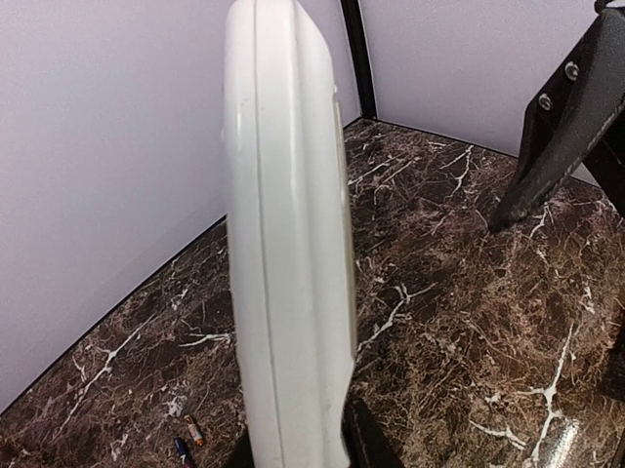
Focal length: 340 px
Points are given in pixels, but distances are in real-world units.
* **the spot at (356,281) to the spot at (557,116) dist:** 374 mm.
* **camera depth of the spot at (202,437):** 337 mm.
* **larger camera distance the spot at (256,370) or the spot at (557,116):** The spot at (557,116).
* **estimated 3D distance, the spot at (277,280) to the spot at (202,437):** 386 mm.
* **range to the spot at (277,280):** 52 mm.
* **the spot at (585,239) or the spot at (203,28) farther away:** The spot at (203,28).
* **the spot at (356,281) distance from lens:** 454 mm.
